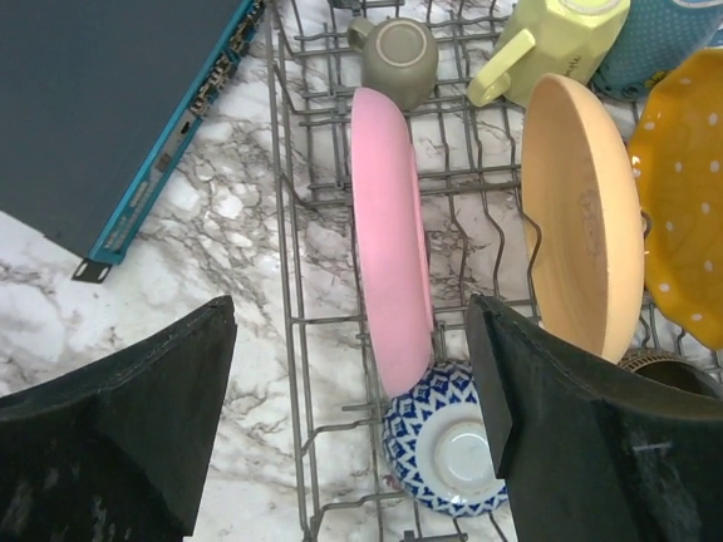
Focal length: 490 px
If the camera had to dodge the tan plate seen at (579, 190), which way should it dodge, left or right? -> left
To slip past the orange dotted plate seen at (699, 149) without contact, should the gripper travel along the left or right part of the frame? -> left
